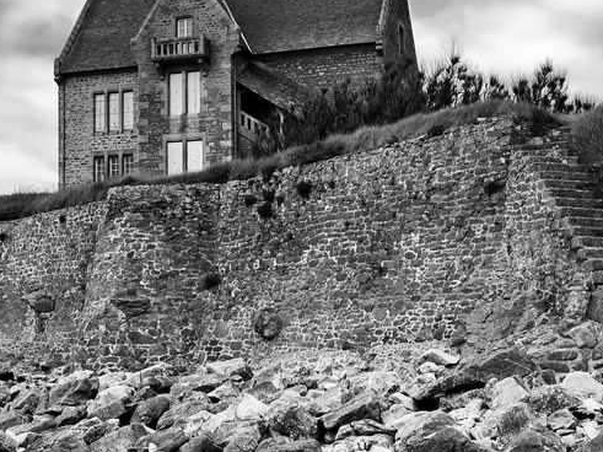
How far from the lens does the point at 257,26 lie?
3515 cm

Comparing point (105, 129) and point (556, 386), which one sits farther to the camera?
point (105, 129)

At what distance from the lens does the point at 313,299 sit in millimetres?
19861

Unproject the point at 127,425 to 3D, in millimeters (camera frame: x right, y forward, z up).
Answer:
(-2300, 13530, -2634)

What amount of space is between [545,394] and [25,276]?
17377mm

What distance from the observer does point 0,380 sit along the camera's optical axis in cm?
2260

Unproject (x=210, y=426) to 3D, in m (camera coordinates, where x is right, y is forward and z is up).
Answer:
(-1.11, 12.53, -2.46)

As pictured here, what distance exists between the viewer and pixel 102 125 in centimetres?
3558

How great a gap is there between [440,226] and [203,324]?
19.7ft

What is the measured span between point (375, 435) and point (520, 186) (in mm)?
7335

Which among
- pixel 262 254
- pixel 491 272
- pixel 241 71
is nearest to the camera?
pixel 491 272

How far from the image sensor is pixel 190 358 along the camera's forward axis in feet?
70.0

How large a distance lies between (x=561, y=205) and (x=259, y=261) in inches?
280

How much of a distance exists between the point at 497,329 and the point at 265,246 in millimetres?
6246

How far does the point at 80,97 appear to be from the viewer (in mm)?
36029

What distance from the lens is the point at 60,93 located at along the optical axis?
120 ft

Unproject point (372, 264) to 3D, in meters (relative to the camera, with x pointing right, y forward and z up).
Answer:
(1.34, 19.18, -0.73)

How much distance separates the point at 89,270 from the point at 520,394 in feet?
47.6

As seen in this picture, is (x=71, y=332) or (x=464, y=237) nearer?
(x=464, y=237)

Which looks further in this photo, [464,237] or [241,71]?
[241,71]

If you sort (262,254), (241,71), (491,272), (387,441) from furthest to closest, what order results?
(241,71) → (262,254) → (491,272) → (387,441)

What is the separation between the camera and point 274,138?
27.4 meters

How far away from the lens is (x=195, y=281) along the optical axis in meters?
22.1
